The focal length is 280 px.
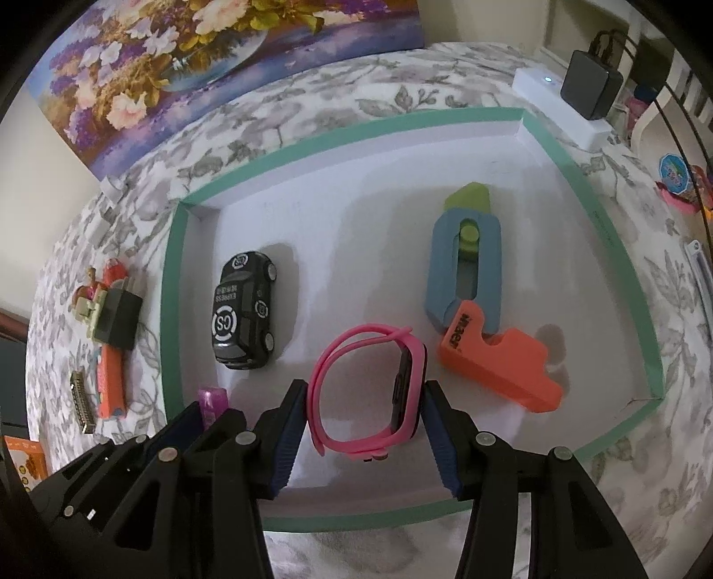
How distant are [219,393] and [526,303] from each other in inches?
7.08

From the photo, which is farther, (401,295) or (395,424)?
(401,295)

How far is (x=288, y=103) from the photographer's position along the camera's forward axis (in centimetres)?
22.9

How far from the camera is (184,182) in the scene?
0.22m

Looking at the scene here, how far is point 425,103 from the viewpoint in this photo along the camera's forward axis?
0.636 feet

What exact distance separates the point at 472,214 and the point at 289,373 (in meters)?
0.14

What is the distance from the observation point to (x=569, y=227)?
0.14m

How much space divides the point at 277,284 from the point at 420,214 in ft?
0.33

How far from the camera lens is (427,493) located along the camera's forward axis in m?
0.12

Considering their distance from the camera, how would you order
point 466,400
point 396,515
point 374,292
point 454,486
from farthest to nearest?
1. point 374,292
2. point 466,400
3. point 396,515
4. point 454,486

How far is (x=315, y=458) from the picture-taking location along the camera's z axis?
0.14m

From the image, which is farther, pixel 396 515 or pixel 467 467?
pixel 396 515

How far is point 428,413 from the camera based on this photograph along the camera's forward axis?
0.340 ft

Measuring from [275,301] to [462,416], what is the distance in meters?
0.12

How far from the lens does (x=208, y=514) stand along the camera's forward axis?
0.206ft

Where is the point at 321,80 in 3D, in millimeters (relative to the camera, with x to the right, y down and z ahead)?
(-47, -278, 236)

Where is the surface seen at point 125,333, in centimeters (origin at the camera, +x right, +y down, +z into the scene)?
(-20.9, 1.7, 17.5)
